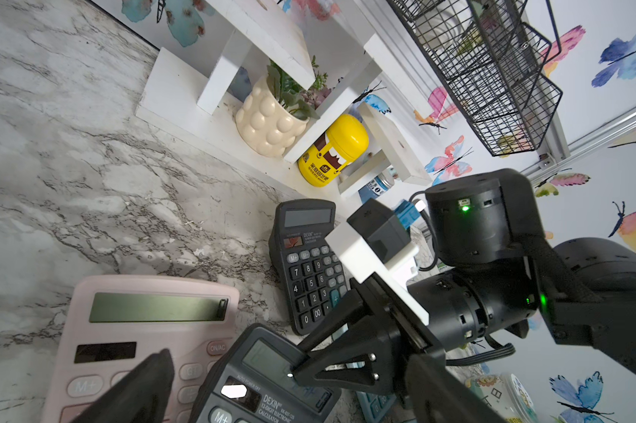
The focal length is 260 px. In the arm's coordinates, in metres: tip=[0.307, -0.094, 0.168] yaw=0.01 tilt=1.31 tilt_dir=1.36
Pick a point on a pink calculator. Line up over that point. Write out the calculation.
Pink calculator: pixel (132, 316)
Going straight down, the gripper lands at: (147, 421)
Gap right in the picture ≈ -0.040 m
Gap up in the picture ≈ 0.049 m
Picture right, in the arm's axes = (cos(yaw), sin(yaw)) = (cos(0.01), sin(0.01)) = (1.000, 0.010)
Picture up, in the arm's axes = (-sin(yaw), cos(yaw)) = (-0.010, 1.000)
Move = gap right · picture right + gap up · picture up = -0.040 · (1.000, 0.010) + 0.049 · (-0.010, 1.000) = (-0.040, 0.049) m
New position = tip + move = (0.307, -0.094) + (-0.040, 0.049) = (0.267, -0.045) m
Distance to move = √((-0.040)² + 0.049²) = 0.063 m
Lined up already (within 0.02 m)? 0.063 ≥ 0.02, so no
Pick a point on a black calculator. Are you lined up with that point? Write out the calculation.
Black calculator: pixel (306, 264)
Going straight down, the gripper lands at: (147, 421)
Gap right in the picture ≈ 0.117 m
Gap up in the picture ≈ 0.150 m
Picture right, in the arm's axes = (cos(yaw), sin(yaw)) = (cos(0.01), sin(0.01)) = (1.000, 0.010)
Picture up, in the arm's axes = (-sin(yaw), cos(yaw)) = (-0.010, 1.000)
Move = gap right · picture right + gap up · picture up = 0.117 · (1.000, 0.010) + 0.150 · (-0.010, 1.000) = (0.116, 0.151) m
New position = tip + move = (0.307, -0.094) + (0.116, 0.151) = (0.423, 0.057) m
Distance to move = √(0.116² + 0.151²) = 0.190 m
Lined up (within 0.02 m)? 0.190 ≥ 0.02, so no
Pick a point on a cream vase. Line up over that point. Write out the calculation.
Cream vase: pixel (268, 128)
Going straight down, the gripper lands at: (147, 421)
Gap right in the picture ≈ 0.029 m
Gap up in the picture ≈ 0.326 m
Picture right, in the arm's axes = (cos(yaw), sin(yaw)) = (cos(0.01), sin(0.01)) = (1.000, 0.010)
Picture up, in the arm's axes = (-sin(yaw), cos(yaw)) = (-0.010, 1.000)
Move = gap right · picture right + gap up · picture up = 0.029 · (1.000, 0.010) + 0.326 · (-0.010, 1.000) = (0.026, 0.326) m
New position = tip + move = (0.307, -0.094) + (0.026, 0.326) = (0.333, 0.232) m
Distance to move = √(0.026² + 0.326²) = 0.327 m
Lined up already (within 0.02 m)? 0.327 ≥ 0.02, so no
